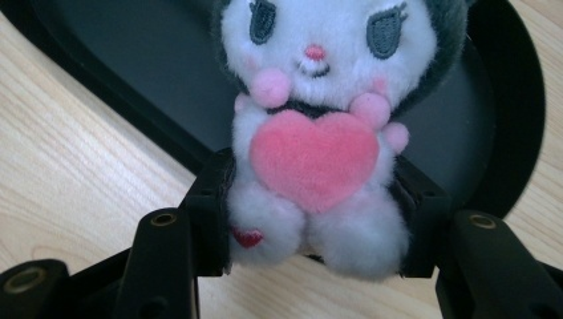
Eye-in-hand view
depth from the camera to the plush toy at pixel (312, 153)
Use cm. ~6.1 cm
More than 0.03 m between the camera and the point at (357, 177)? Yes
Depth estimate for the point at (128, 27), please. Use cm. ~16.0 cm
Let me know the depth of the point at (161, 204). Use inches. ~6.3 in
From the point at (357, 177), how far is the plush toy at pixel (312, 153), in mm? ~11 mm
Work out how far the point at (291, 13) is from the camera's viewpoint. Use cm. ~6.2 cm
